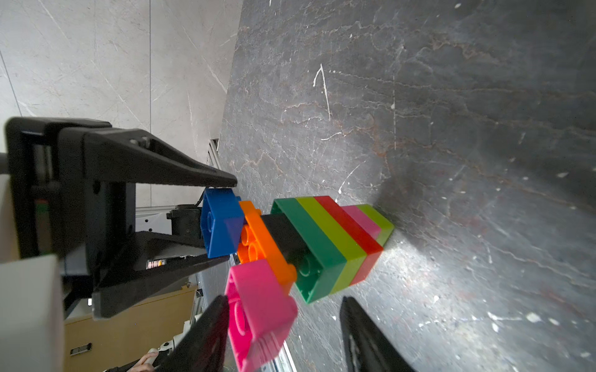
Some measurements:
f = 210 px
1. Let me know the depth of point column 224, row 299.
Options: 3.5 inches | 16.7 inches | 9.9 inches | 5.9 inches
3.5 inches
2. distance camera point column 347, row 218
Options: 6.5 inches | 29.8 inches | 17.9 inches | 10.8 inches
6.5 inches
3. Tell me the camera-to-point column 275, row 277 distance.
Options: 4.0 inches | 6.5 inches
4.0 inches
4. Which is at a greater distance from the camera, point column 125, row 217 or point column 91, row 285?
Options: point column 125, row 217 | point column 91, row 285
point column 125, row 217
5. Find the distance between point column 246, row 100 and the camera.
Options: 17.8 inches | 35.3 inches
17.8 inches
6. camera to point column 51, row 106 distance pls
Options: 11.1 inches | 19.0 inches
19.0 inches
